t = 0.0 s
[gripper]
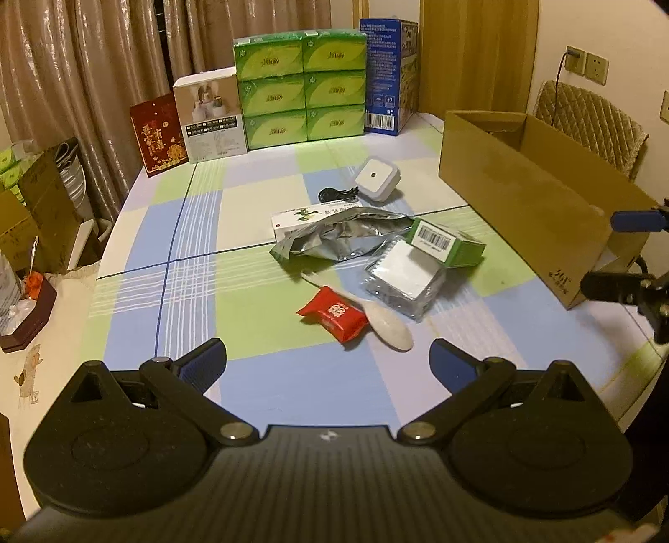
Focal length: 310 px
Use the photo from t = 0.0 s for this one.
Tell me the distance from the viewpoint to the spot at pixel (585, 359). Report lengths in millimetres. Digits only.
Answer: 246
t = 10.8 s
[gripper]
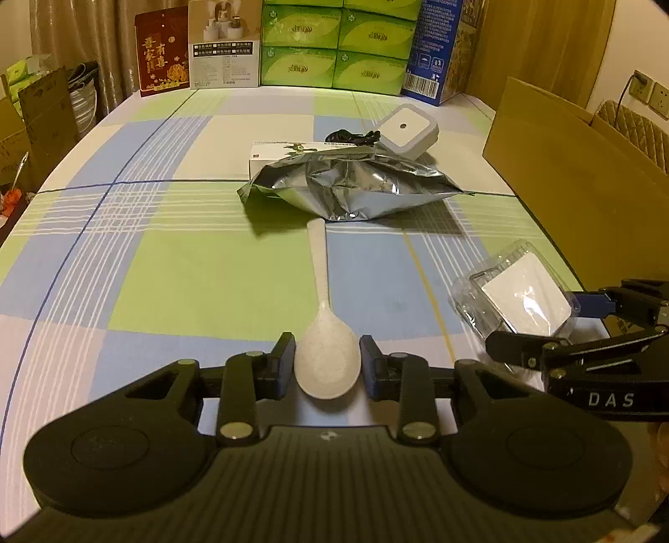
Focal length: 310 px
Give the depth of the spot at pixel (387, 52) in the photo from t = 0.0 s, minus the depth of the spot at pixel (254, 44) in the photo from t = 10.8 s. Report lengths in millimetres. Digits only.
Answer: 113
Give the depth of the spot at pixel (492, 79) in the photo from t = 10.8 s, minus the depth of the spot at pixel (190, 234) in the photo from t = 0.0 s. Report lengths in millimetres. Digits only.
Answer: 178
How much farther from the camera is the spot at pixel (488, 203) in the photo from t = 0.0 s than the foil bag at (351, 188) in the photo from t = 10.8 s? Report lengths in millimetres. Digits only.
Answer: 170
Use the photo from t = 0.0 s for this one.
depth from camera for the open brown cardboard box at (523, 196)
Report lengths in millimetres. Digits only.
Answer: 333
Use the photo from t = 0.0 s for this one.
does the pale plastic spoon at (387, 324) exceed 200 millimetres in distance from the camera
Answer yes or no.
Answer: Yes
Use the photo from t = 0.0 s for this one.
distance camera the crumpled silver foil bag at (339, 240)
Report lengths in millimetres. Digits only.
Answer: 370
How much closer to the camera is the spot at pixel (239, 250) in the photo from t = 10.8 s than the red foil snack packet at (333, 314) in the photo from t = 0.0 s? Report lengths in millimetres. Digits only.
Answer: 72
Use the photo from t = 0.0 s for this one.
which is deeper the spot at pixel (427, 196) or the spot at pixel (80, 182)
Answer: spot at pixel (80, 182)
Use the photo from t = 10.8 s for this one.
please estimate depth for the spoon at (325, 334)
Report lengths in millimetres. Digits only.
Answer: 161
